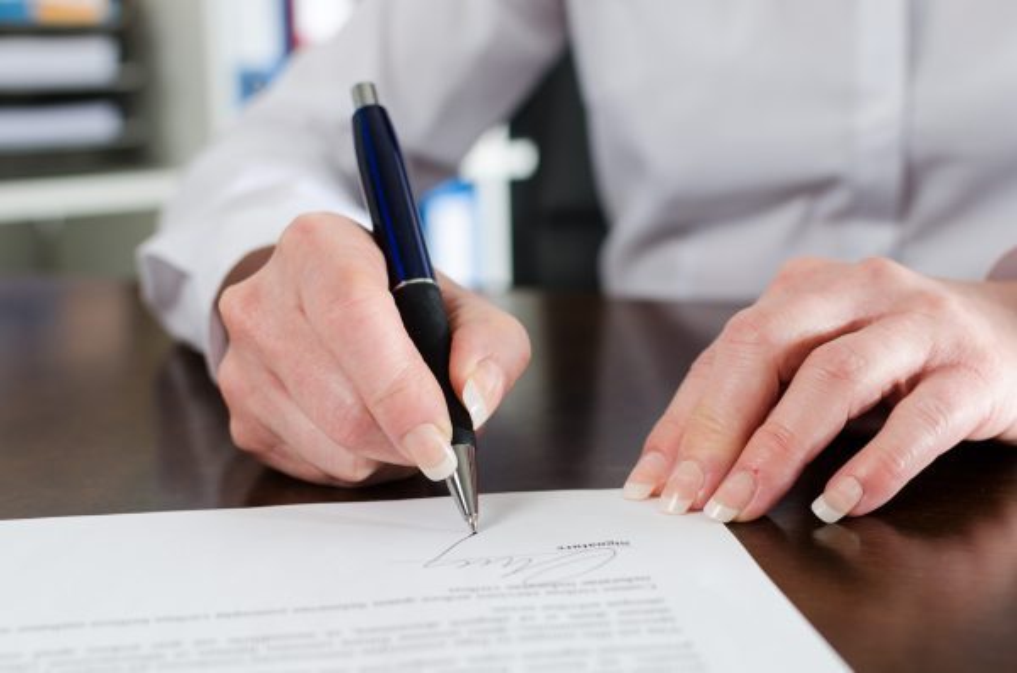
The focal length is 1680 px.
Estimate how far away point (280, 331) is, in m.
0.489
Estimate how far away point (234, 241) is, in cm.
61.6
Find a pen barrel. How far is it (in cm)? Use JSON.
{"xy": [390, 197], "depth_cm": 50.8}
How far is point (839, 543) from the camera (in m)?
0.433
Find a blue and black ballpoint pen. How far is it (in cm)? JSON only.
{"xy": [411, 275], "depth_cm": 48.6}
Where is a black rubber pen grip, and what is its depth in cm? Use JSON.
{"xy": [434, 346], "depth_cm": 46.9}
